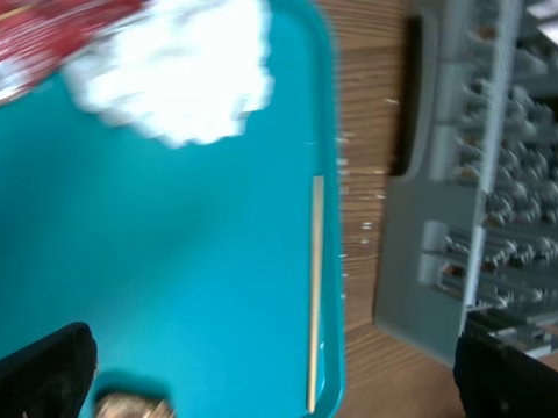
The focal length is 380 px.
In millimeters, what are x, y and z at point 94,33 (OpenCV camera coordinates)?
(-117, -112, 237)

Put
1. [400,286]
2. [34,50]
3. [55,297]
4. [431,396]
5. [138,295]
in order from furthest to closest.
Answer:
[431,396] → [400,286] → [138,295] → [55,297] → [34,50]

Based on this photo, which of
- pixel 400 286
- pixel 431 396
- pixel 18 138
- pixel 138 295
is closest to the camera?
pixel 18 138

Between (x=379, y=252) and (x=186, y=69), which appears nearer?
(x=186, y=69)

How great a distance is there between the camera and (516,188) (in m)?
0.445

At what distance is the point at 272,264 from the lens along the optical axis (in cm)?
34.2

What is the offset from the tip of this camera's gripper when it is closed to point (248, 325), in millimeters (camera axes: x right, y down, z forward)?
(-27, 72, 246)

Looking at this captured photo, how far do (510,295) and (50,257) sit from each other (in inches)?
17.17

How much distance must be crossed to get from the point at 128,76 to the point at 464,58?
26.4cm

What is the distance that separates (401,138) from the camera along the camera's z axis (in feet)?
1.264

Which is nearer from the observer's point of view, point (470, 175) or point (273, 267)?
point (470, 175)

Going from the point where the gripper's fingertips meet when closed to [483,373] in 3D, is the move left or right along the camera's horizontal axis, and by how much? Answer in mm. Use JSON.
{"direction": "right", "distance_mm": 47}

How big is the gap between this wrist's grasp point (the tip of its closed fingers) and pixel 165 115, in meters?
0.218

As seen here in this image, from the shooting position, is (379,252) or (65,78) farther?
(379,252)

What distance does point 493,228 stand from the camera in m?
0.449

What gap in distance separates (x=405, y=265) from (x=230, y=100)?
0.224 m

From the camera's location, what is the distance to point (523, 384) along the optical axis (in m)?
0.070

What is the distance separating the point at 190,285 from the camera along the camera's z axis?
313 millimetres

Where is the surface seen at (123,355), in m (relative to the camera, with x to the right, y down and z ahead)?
(-0.124, 0.117, 0.298)

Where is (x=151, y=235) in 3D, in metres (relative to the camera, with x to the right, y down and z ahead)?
(-0.099, 0.020, 0.294)

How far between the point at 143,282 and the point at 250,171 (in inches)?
4.91

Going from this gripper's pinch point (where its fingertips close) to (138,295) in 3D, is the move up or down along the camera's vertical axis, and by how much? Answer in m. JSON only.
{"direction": "down", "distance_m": 0.034}

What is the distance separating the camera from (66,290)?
0.273 metres

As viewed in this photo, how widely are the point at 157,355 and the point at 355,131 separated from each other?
0.266 m

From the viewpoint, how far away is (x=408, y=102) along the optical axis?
37.6 cm

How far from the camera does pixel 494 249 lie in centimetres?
44.0
